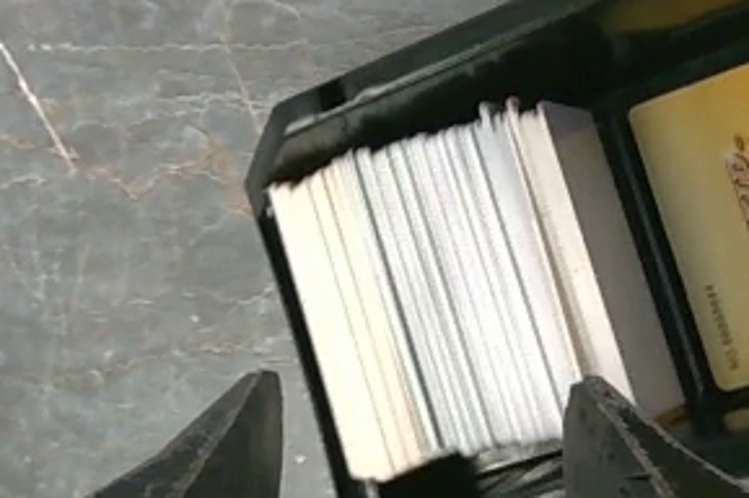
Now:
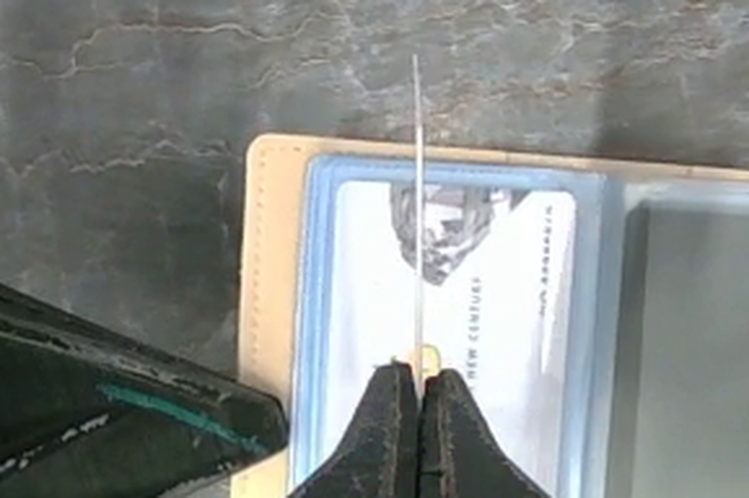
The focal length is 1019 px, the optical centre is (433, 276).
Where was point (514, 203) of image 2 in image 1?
out of view
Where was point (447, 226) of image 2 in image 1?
out of view
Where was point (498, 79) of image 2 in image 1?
out of view
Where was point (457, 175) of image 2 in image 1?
out of view
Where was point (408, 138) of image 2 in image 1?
out of view
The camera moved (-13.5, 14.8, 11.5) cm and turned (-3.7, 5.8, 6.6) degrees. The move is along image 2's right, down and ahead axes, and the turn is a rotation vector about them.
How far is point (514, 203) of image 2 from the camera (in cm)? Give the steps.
In image 1: out of view, so can't triangulate
Depth by eye: about 23.4 cm
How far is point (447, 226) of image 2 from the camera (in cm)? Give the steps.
In image 1: out of view, so can't triangulate
Depth by eye: about 23.6 cm
